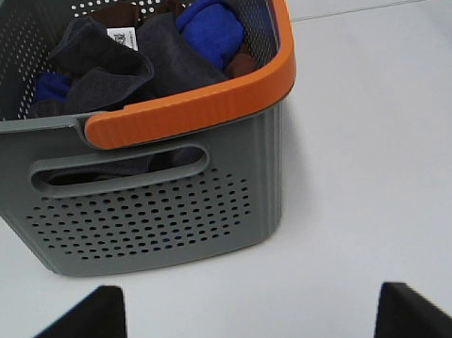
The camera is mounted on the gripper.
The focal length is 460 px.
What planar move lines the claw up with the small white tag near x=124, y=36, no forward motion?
4.4 inches to the left, then 2.2 inches up
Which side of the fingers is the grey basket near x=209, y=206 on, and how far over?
1.1 inches to the left
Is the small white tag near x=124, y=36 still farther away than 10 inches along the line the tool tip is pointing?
Yes
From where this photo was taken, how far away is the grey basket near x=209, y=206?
14.6 inches
